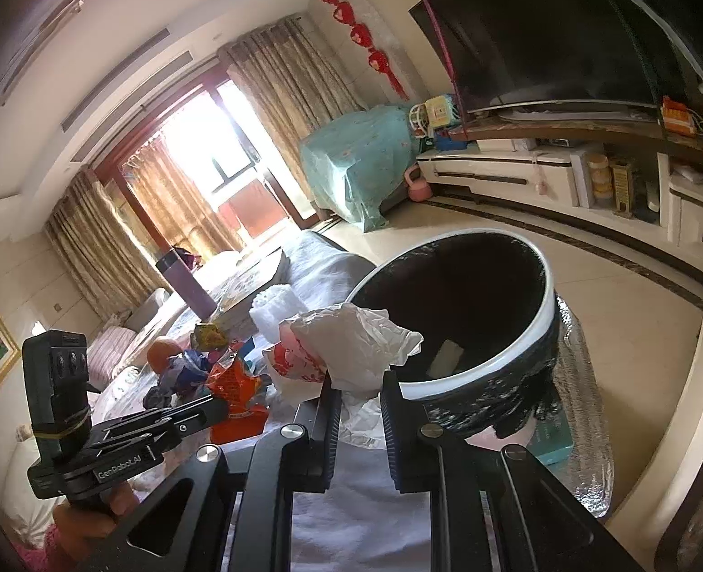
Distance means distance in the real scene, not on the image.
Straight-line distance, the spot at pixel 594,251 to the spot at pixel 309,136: 2436 mm.
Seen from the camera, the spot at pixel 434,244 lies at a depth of 314 mm.
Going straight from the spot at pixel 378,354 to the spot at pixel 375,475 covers 112 mm.
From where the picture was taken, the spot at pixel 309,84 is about 2232 mm away.
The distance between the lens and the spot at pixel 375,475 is 164 mm.
